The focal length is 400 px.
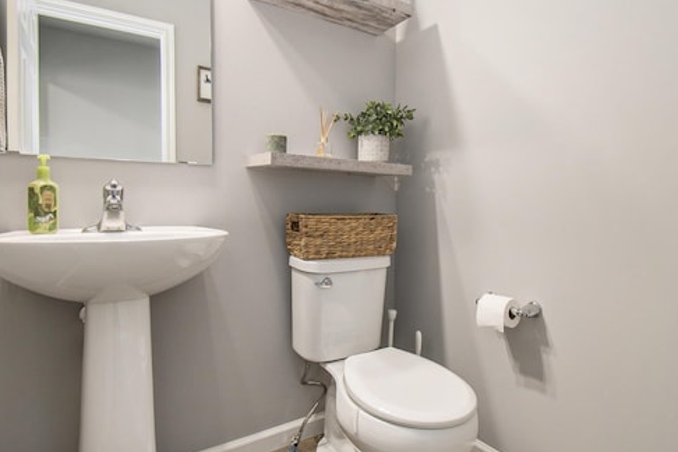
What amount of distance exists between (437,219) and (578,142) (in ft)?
2.04

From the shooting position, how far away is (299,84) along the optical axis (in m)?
1.60

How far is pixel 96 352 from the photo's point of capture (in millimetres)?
1065

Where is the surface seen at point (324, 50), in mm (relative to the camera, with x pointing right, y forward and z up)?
(-58, 1648, 727)

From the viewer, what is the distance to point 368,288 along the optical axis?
1534 millimetres

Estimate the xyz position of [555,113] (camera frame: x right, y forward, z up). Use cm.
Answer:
(69, 124, 36)

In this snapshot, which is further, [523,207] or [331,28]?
[331,28]

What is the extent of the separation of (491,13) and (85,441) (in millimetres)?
1822

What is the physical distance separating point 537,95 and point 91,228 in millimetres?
1441

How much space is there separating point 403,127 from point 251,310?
1025 mm

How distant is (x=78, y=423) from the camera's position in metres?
1.27

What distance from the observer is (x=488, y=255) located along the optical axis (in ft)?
4.80

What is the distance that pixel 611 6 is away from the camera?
1.09 metres

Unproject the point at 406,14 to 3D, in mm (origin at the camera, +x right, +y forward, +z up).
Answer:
(276, 1597, 858)

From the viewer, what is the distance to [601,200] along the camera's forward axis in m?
1.13

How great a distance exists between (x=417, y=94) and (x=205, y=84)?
34.6 inches

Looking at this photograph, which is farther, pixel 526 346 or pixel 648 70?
pixel 526 346

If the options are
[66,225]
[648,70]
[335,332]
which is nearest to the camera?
[648,70]

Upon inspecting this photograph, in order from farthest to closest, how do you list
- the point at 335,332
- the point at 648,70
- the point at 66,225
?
the point at 335,332 > the point at 66,225 > the point at 648,70

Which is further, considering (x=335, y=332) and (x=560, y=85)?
(x=335, y=332)

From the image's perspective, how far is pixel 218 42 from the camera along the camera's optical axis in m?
1.42

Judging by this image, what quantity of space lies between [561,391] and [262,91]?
4.74ft

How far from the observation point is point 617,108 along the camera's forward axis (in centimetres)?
109
